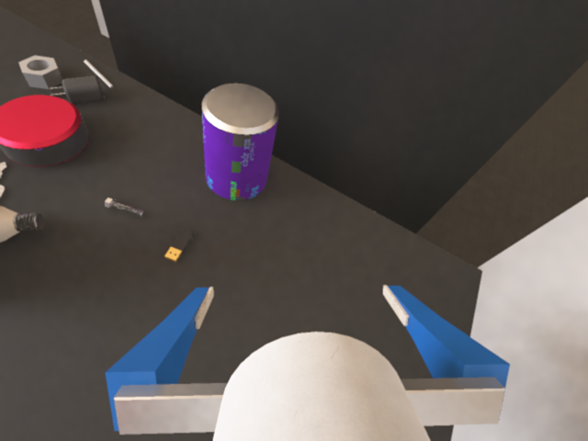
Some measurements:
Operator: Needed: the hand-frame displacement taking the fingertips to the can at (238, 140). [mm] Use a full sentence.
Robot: Expressed in the hand's own frame, the displacement to the can at (238, 140) is 49 mm left, 83 mm up and 142 mm forward.
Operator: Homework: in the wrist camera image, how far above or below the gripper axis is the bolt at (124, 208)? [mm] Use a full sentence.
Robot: Aligning the fingers with the bolt at (124, 208), as seen in the wrist camera, takes a vertical move of 13 mm up.
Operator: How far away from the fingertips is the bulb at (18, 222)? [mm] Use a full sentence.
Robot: The bulb at (18, 222) is located 279 mm from the end effector's fingertips.
